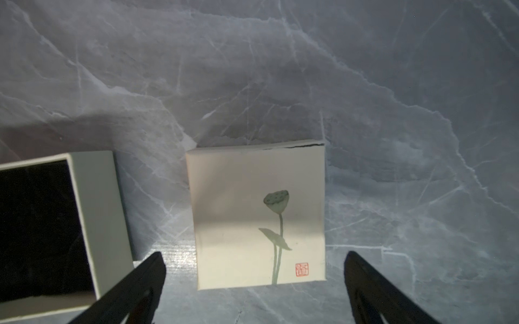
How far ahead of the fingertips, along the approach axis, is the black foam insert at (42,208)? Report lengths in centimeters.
3.6 cm
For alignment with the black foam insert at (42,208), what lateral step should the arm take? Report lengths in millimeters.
Left by 151 mm
